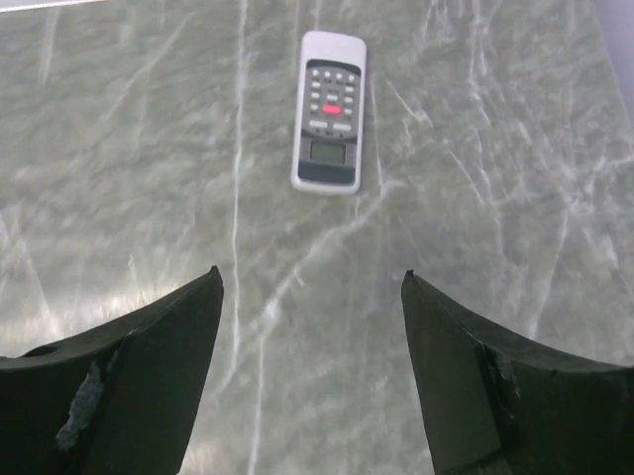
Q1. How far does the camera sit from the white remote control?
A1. 30.7 centimetres.

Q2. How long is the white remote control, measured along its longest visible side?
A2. 13.4 centimetres.

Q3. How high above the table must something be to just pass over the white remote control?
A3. 1.7 centimetres.

